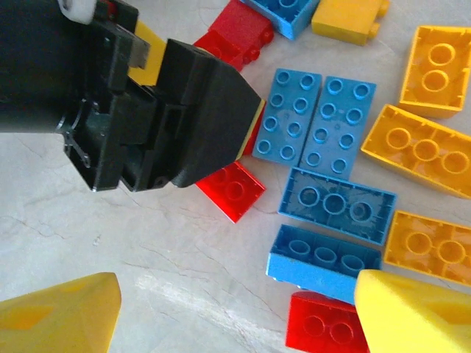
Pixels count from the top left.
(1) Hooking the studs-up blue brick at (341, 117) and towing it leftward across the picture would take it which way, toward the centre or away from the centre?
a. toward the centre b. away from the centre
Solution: a
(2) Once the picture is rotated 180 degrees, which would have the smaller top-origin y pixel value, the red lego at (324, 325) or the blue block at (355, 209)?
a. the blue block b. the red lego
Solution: b
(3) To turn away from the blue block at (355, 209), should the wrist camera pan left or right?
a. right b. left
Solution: b
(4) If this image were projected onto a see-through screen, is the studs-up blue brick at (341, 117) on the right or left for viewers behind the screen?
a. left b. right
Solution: a
